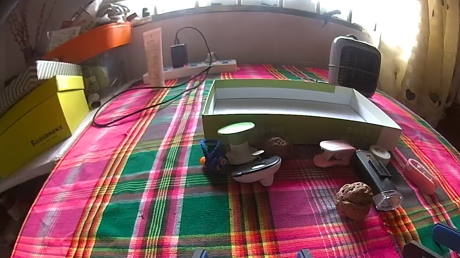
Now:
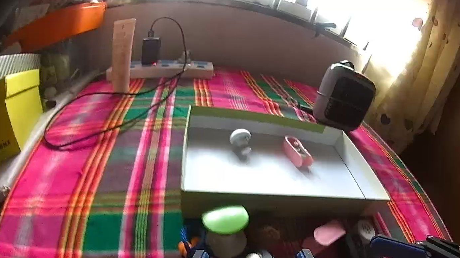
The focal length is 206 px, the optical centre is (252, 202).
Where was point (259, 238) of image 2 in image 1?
[268, 149]
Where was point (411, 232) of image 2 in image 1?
[439, 171]
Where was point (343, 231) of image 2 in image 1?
[352, 147]
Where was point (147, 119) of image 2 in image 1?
[182, 99]
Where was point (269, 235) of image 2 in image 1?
[276, 143]
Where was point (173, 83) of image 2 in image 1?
[202, 77]
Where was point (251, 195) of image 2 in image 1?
[260, 114]
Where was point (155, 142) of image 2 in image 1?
[188, 110]
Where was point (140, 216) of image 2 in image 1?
[172, 149]
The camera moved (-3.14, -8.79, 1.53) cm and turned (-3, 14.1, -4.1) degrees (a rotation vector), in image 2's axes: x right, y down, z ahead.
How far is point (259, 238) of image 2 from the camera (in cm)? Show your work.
Match in image 1: (268, 149)
Lens distortion: small
With the camera's turn undone = (268, 149) rotated by (3, -14.1, 4.1) degrees = (221, 136)
Disparity in y = 136 − 238 = -102 px
Pixels from centre = 136 − 202 = -66 px
Depth = (focal length × move down − pixels from centre × move ahead) / disparity = (206 × (-8.79) − (-66) × 1.53) / (-102) = (-1810.74 − (-100.98)) / (-102) = -1709.76 / (-102) = 16.8 cm
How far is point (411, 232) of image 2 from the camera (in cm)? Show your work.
Match in image 1: (439, 171)
Lens distortion: too large to triangulate
Estimated depth ≈ 25.0 cm
